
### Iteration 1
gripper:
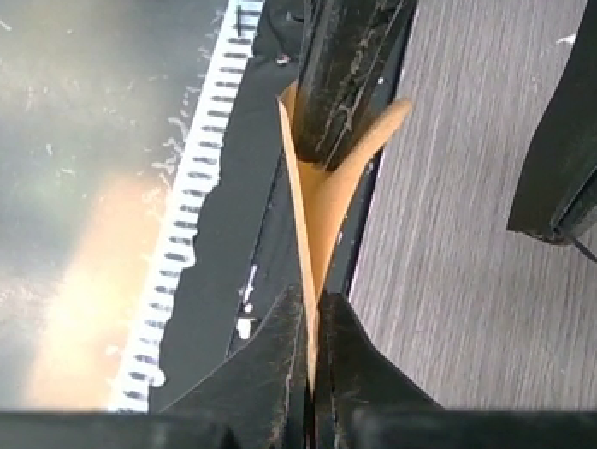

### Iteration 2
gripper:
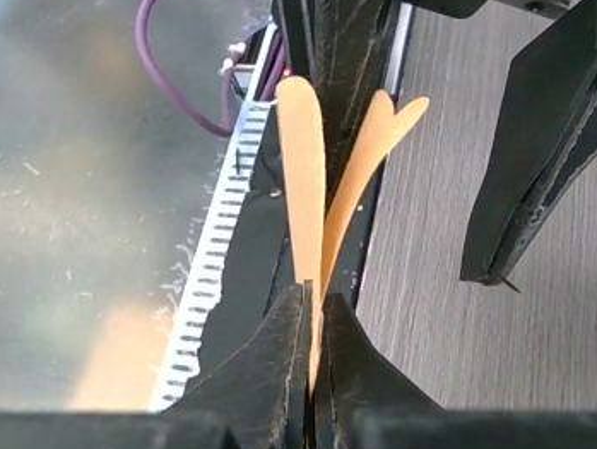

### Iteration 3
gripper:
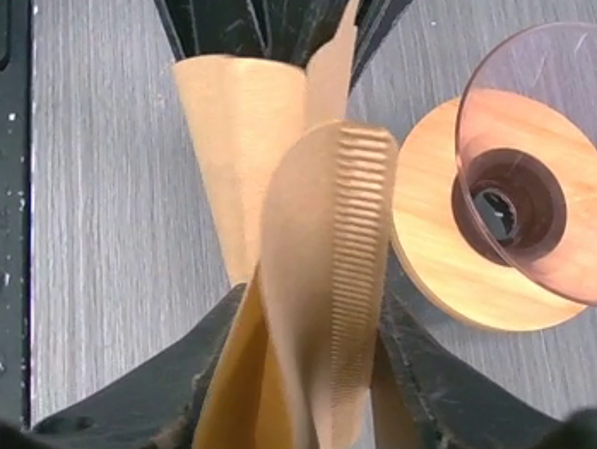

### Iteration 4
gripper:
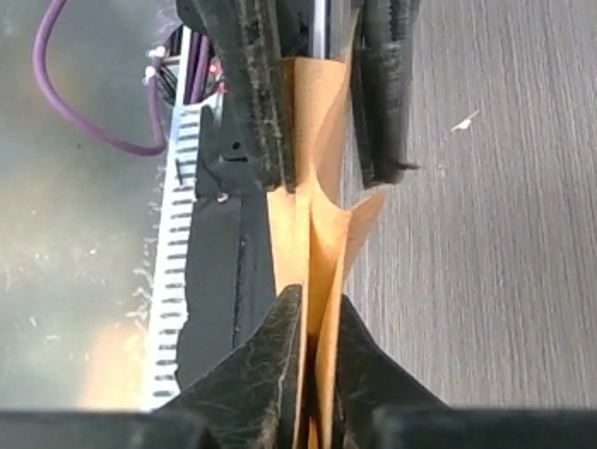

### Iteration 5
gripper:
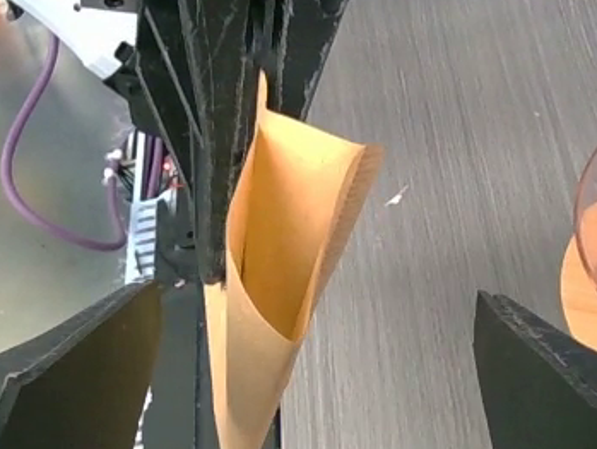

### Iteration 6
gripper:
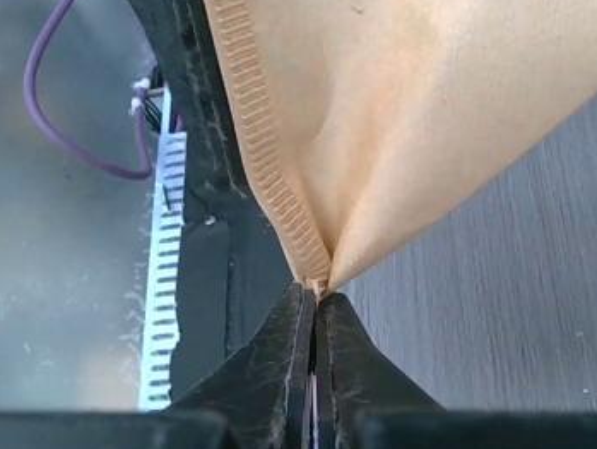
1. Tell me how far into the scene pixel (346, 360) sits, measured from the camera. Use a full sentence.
Pixel (346, 360) sits 10.0 centimeters from the camera.
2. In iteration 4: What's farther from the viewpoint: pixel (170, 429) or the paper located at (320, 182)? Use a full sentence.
When pixel (170, 429) and the paper located at (320, 182) are compared by camera distance, the farther is the paper located at (320, 182).
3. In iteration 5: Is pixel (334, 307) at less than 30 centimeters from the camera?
no
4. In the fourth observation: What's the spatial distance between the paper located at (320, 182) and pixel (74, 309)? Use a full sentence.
In the real scene, the paper located at (320, 182) and pixel (74, 309) are separated by 41.8 centimeters, point to point.
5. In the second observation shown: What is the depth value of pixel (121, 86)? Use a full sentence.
Pixel (121, 86) lies at roughly 61.2 centimeters from the camera.
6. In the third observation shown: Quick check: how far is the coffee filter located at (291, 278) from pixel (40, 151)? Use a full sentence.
The estimated distance from pixel (40, 151) to the coffee filter located at (291, 278) is 37.3 centimeters.
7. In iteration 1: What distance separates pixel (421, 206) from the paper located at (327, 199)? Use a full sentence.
Measured in 3D, the distance from pixel (421, 206) to the paper located at (327, 199) is 28.0 centimeters.
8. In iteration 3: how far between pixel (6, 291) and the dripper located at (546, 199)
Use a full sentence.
The distance separating pixel (6, 291) and the dripper located at (546, 199) is roughly 31.4 centimeters.
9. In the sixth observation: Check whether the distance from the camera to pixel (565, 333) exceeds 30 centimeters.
yes
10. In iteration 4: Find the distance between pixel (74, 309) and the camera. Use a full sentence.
From the lens, pixel (74, 309) is about 51.3 centimeters away.
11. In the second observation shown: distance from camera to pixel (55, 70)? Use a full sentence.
The estimated depth of pixel (55, 70) from the camera is 64.5 centimeters.
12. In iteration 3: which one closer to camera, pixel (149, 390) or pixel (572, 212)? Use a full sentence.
In the depth comparison of pixel (149, 390) and pixel (572, 212), the closer one is pixel (149, 390).
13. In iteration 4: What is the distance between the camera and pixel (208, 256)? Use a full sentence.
In camera coordinates, pixel (208, 256) has a depth of 49.0 centimeters.
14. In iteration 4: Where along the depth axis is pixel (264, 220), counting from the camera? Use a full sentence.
Relative to the camera, pixel (264, 220) sits at a depth of 48.5 centimeters.
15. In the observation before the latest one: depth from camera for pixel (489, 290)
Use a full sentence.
The range from the camera to pixel (489, 290) is 45.8 centimeters.
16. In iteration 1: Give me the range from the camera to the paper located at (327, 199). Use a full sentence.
The paper located at (327, 199) lies at roughly 12.5 centimeters from the camera.
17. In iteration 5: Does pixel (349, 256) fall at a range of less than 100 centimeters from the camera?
yes
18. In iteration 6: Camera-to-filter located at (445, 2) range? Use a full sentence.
Judging by eye, the filter located at (445, 2) is 12.9 centimeters from the camera.
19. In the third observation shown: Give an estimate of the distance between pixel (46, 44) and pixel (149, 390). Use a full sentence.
Measured in 3D, the distance from pixel (46, 44) to pixel (149, 390) is 41.7 centimeters.
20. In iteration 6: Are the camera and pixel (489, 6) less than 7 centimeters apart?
no
